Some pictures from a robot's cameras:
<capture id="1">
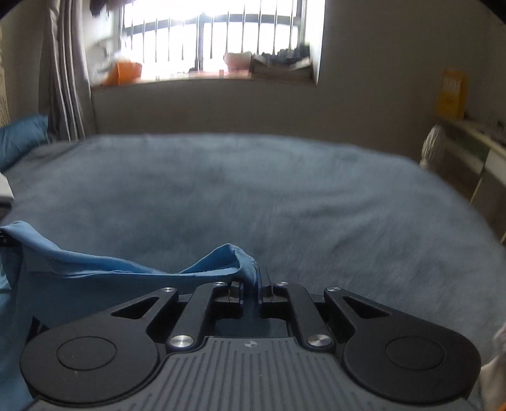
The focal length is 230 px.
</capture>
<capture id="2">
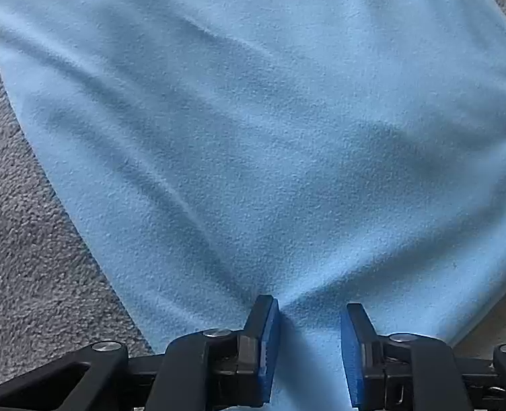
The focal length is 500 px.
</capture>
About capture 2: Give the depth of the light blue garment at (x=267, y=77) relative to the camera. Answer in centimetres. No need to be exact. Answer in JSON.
{"result_cm": 20}

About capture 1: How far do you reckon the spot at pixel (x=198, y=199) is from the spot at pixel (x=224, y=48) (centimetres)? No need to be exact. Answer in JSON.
{"result_cm": 170}

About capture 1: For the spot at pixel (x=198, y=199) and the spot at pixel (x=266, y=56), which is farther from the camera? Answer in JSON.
{"result": "spot at pixel (x=266, y=56)"}

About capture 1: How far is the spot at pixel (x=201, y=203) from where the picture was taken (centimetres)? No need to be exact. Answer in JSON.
{"result_cm": 34}

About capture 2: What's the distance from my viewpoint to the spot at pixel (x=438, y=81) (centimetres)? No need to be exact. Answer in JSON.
{"result_cm": 21}

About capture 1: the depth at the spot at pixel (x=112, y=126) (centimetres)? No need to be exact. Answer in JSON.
{"result_cm": 123}

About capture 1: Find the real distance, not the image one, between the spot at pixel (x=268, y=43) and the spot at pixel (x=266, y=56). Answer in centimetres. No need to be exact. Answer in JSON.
{"result_cm": 48}

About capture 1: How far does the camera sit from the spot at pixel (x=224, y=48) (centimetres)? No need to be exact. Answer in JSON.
{"result_cm": 148}

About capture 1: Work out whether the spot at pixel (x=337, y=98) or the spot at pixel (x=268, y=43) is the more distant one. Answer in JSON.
{"result": "spot at pixel (x=268, y=43)"}

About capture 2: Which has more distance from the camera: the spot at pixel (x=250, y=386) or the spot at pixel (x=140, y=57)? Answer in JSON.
{"result": "spot at pixel (x=140, y=57)"}

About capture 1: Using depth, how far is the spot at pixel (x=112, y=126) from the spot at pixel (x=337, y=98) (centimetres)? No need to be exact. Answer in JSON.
{"result_cm": 133}

